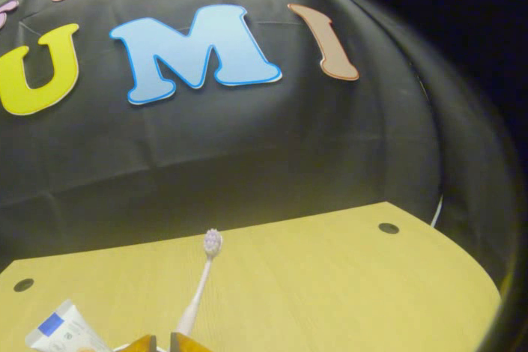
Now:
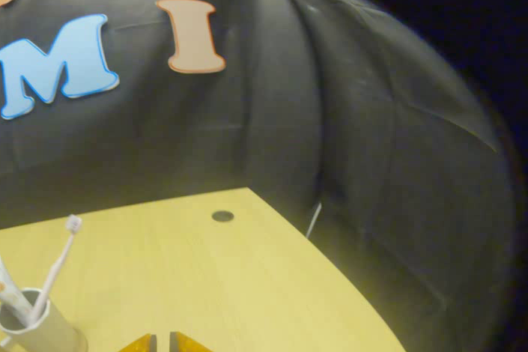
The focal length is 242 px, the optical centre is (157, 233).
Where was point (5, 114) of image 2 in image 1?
[134, 99]
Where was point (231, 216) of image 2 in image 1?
[396, 228]
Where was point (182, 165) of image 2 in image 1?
[340, 174]
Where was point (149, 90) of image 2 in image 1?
[310, 90]
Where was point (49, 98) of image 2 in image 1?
[197, 83]
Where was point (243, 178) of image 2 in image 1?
[384, 191]
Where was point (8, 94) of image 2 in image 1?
[137, 76]
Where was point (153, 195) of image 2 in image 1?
[313, 208]
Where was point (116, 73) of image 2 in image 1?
[276, 65]
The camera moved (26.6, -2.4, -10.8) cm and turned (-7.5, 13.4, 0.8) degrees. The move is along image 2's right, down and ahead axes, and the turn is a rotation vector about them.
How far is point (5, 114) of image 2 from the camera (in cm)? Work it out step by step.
Match in image 1: (134, 99)
Lens distortion: too large to triangulate
Depth ≈ 50.2 cm
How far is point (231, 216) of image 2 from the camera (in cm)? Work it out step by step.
Match in image 1: (396, 228)
Lens distortion: too large to triangulate
Depth ≈ 55.7 cm
